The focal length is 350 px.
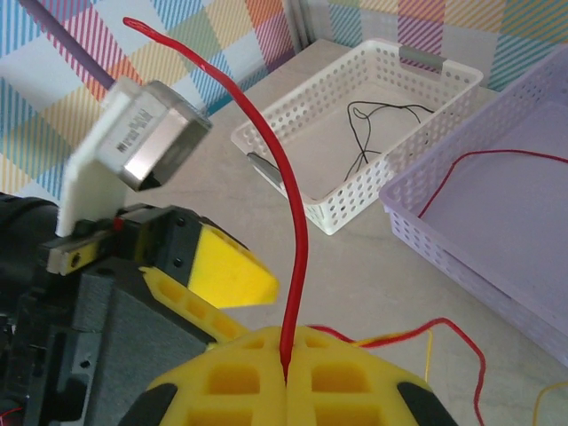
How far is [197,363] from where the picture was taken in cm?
7.1

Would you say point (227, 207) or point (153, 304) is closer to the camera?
point (153, 304)

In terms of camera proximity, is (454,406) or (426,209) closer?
(454,406)

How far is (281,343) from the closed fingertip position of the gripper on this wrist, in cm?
1.6

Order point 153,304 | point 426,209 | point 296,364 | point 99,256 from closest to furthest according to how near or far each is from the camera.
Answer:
1. point 296,364
2. point 153,304
3. point 99,256
4. point 426,209

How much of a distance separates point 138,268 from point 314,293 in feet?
1.038

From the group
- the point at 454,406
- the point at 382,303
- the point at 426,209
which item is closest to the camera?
the point at 454,406

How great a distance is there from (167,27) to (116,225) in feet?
1.943

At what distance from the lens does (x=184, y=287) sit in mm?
131

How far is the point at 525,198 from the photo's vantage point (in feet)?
1.350

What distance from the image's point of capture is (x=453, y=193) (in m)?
0.442

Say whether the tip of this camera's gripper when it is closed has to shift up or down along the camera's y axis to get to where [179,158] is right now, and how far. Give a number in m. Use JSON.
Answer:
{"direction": "up", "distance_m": 0.059}

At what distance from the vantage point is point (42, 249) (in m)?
0.126

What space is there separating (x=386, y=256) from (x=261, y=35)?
58.2cm

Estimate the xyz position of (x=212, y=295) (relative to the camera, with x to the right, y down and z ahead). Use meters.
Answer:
(-0.042, 0.051, 0.219)

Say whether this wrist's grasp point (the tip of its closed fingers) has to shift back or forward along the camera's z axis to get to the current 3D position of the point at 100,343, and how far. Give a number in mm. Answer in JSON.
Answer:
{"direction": "forward", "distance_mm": 18}

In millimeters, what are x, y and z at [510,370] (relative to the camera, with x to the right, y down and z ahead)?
(213, 144, 319)

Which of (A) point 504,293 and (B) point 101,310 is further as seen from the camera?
(A) point 504,293

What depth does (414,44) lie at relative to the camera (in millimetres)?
614

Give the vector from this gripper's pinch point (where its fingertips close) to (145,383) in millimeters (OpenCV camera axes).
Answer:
(-44, 19, 17)

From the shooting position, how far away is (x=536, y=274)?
359 mm

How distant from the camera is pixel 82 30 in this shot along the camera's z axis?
21.83 inches

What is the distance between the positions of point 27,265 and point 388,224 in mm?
388

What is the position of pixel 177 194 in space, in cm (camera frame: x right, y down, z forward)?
(-17.5, -3.3, 59.8)

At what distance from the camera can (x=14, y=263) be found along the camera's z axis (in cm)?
14.5

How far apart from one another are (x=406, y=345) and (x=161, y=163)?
1.047 feet

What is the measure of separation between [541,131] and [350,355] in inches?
20.88
